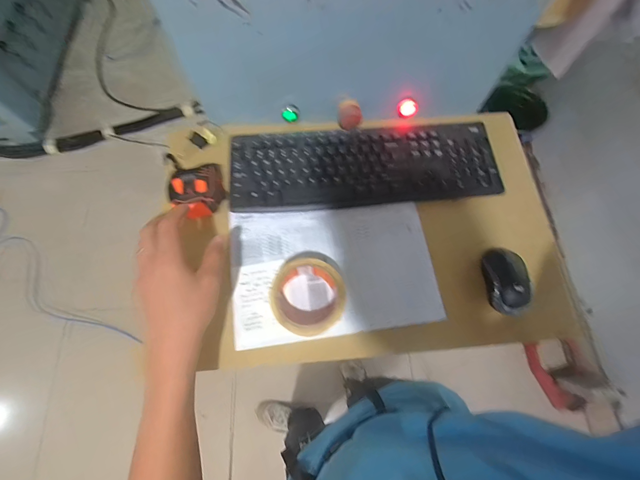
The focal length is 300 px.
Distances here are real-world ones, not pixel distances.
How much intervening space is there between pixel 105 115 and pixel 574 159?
2.637m

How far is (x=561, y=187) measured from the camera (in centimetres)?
153.8

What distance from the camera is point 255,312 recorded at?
1.378 ft

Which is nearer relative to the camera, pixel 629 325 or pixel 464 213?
pixel 464 213

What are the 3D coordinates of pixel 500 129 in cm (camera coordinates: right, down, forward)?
(31.6, -19.4, 52.1)

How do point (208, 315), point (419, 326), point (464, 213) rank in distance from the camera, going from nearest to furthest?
point (208, 315)
point (419, 326)
point (464, 213)

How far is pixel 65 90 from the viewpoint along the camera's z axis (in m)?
1.962

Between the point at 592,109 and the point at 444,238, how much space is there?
1.249 meters

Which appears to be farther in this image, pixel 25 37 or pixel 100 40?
pixel 100 40

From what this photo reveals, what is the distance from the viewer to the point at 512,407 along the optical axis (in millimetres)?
1329

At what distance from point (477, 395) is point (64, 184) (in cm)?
240.9

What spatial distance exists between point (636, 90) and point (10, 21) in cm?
292.0

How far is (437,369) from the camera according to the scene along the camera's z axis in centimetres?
143.0

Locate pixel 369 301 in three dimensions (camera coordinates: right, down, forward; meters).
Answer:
(0.073, 0.091, 0.440)

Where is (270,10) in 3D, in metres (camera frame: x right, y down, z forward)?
(-0.059, -0.275, 0.357)

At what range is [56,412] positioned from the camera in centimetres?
143.2

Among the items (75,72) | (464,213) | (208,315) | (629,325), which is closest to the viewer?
(208,315)

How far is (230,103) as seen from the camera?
493 millimetres

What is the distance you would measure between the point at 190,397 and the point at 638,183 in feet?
5.615

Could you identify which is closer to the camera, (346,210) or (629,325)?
(346,210)

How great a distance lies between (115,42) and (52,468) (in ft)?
8.465

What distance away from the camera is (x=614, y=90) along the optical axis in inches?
42.92

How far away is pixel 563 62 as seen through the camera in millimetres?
459
